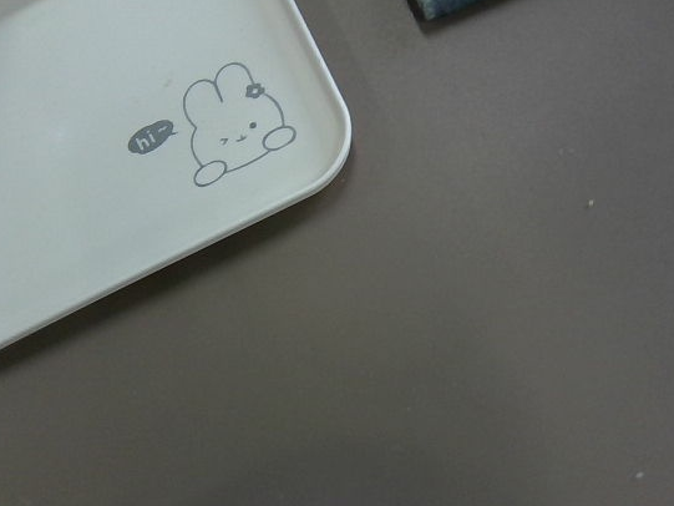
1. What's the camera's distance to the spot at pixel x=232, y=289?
11.4 in, roughly.
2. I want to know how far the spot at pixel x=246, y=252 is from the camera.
Maybe 11.5 in.
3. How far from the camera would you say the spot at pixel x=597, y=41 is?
Maybe 11.2 in.
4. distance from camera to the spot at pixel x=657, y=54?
Roughly 10.8 in.
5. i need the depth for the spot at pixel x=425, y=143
The spot at pixel x=425, y=143 sits about 11.3 in away.
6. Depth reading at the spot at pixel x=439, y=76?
I'd estimate 11.7 in.
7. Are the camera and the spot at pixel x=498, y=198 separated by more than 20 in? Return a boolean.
False
